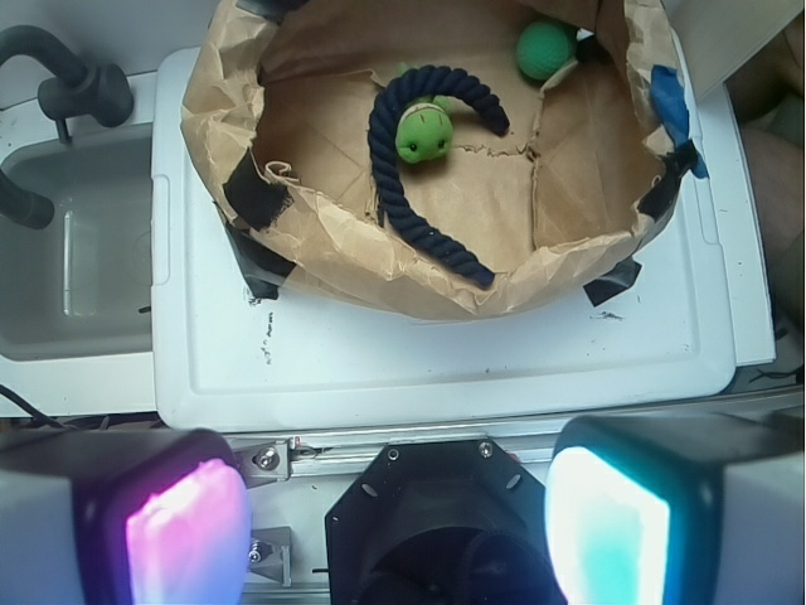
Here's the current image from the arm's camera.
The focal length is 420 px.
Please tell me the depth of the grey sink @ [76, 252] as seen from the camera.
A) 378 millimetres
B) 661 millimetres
A)
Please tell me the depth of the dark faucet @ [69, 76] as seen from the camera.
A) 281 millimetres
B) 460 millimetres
A)
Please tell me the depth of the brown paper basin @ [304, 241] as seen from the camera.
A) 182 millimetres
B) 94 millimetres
A)
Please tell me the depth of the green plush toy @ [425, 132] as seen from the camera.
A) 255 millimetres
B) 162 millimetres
A)
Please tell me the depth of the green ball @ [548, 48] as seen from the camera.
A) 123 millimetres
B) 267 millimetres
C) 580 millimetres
B)
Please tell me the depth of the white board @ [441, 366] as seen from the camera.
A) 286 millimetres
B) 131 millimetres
A)
